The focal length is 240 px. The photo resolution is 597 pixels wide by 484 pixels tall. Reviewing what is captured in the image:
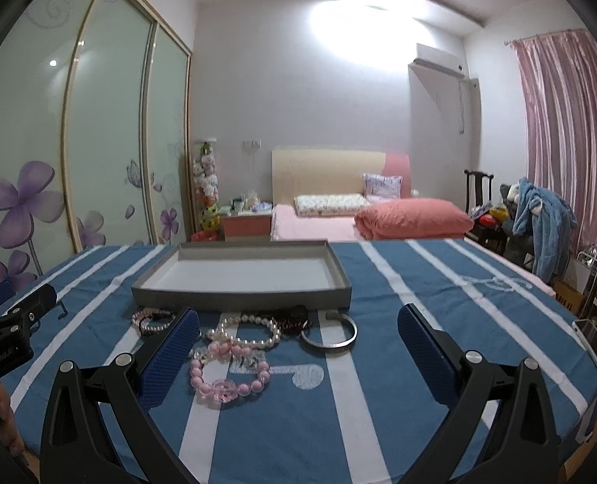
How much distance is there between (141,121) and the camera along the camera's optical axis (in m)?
1.247

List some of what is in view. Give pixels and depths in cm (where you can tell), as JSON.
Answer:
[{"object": "silver cuff", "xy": [330, 332], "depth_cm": 27.0}, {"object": "shallow grey tray", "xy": [241, 295], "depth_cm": 29.4}, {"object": "pink bead bracelet", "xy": [229, 375]}, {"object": "phone", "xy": [594, 348]}, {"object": "white pearl bracelet", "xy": [247, 330]}]

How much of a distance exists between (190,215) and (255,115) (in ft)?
3.987

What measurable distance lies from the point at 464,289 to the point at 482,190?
249.5 centimetres

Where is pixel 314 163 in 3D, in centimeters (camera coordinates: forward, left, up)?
(223.9, -15.2, 76.4)

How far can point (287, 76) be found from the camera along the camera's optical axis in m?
1.988

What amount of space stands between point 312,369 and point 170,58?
7.862 feet

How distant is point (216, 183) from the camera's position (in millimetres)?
2152

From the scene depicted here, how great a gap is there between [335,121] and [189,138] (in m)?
1.499

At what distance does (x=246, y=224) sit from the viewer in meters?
2.090

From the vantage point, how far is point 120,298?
1.026ft

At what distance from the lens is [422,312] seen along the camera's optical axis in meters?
0.290

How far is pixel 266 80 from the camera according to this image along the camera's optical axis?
1.988m

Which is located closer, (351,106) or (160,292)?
(160,292)

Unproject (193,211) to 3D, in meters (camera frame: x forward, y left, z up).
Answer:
(2.313, 1.095, 0.316)

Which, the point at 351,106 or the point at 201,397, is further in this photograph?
the point at 351,106

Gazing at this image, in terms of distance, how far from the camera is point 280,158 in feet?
7.258
